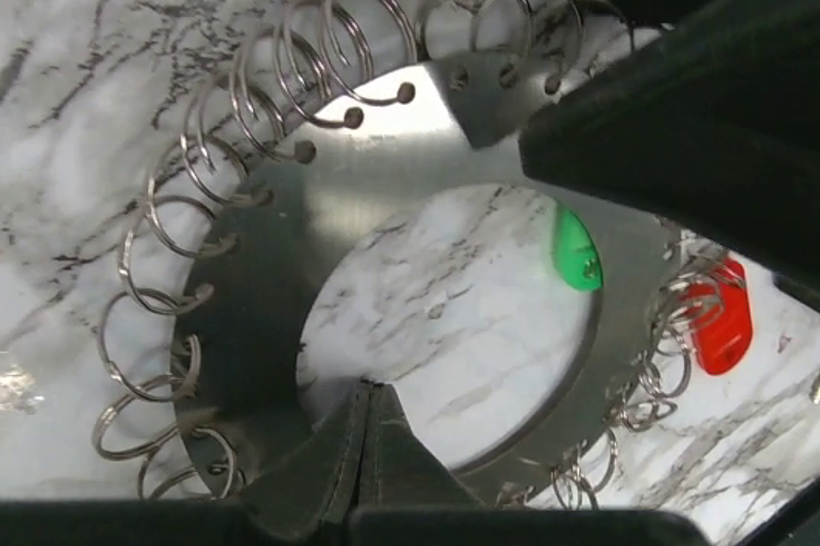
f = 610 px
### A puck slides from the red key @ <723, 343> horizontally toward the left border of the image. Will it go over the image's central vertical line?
yes

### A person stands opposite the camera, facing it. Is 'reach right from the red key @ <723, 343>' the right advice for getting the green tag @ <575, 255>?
yes

